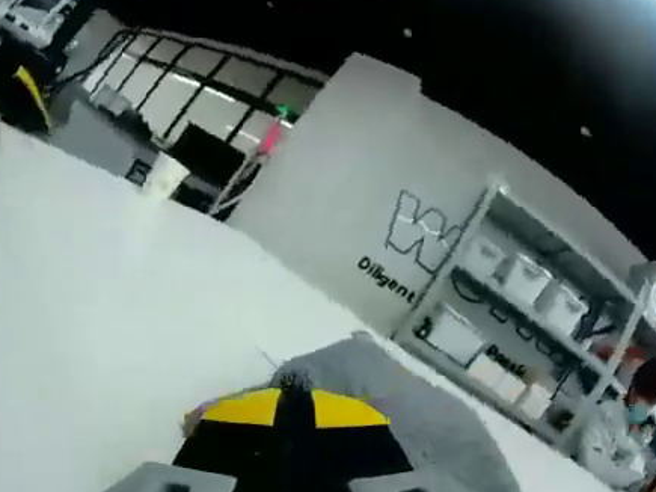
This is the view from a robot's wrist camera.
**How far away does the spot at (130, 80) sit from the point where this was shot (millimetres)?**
Around 4174 millimetres

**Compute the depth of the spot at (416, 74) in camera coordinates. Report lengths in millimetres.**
Around 2550 millimetres

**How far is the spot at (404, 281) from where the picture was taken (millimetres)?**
Around 2506 millimetres

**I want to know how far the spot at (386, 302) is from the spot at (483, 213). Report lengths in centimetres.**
Around 106.4 centimetres

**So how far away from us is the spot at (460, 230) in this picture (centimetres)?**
Around 247.1 centimetres

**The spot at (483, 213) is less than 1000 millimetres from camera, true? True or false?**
False

